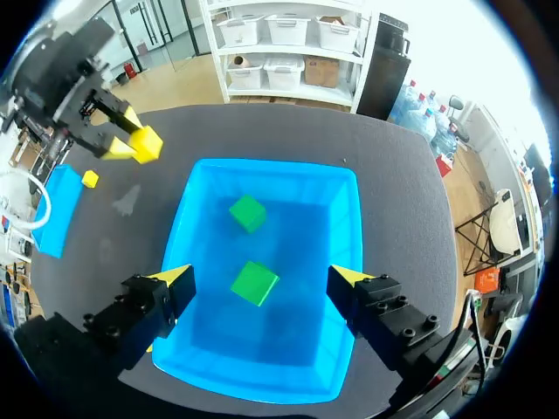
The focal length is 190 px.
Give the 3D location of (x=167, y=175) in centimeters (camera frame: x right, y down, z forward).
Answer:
(-17.1, -4.9, 27.6)

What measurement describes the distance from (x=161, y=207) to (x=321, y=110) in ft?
1.102

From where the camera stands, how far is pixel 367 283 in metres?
0.074

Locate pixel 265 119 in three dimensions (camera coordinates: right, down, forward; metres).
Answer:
(-0.007, -0.156, 0.314)

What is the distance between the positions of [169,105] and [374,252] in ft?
7.251

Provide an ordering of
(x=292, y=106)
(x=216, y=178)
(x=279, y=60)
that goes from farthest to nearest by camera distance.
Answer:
(x=279, y=60)
(x=292, y=106)
(x=216, y=178)

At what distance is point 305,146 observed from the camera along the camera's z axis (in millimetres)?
279

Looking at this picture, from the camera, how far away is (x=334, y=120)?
0.305 m

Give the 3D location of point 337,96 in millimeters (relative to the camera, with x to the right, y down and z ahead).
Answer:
(550, -860, 1223)

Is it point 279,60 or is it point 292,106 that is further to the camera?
point 279,60

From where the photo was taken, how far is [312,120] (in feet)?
1.004

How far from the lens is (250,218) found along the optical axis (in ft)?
0.647

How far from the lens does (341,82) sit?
128.9 cm

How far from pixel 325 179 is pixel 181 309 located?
6.58 inches

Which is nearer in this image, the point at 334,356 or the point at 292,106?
the point at 334,356

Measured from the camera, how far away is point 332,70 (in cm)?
110.1

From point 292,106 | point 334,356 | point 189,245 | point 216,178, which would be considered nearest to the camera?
point 334,356

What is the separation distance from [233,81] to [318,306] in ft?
5.229

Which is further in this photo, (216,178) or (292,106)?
(292,106)

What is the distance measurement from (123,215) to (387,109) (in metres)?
1.739

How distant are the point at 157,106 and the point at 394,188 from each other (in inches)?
91.12

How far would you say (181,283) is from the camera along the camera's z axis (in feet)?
0.284

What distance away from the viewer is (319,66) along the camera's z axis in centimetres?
110.3
